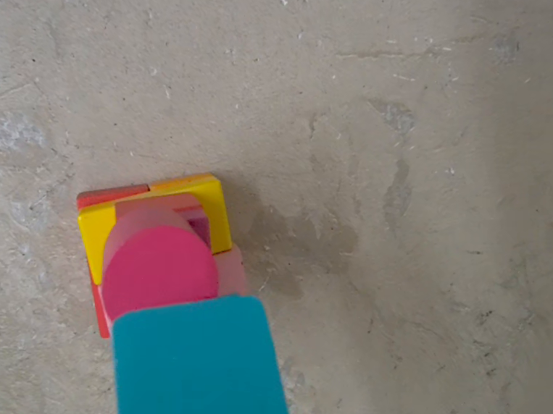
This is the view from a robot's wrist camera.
Compute the norm of the vector from the spot at (396,87) to the spot at (17,52). (in millimeters) Number only. 174
I'd like the distance from the camera to the spot at (396,87). (in millimeters) Number only. 250
How much distance separates the camera from the spot at (444,99) in millimeters? Number only. 260
Camera-to-spot at (490,106) range in millimeters? Number only. 269
The spot at (181,169) closer than 94 mm to the lens? Write 1 for yes and 0 for no. 0
From where this photo was taken, how far away is the spot at (193,25) in millimeters? Number only. 215
The spot at (17,52) closer than 430 mm to the lens? Write 1 for yes and 0 for no. 1
how far away is the spot at (412,163) from the camera in this shot
(in millimeters) Number only. 260
